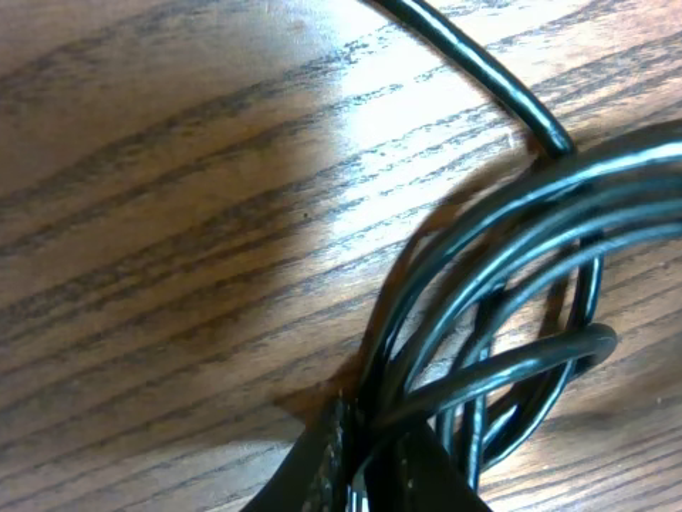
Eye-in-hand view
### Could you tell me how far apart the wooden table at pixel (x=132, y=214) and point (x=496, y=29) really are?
About 7.1 cm.

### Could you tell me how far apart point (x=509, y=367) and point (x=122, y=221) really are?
About 7.5 cm.

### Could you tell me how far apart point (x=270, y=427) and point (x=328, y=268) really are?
About 3.6 cm.

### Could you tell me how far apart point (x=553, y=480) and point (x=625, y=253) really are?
About 6.2 cm.

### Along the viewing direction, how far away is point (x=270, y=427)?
Approximately 9.6 cm.

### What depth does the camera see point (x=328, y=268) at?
It's about 8.8 cm away.

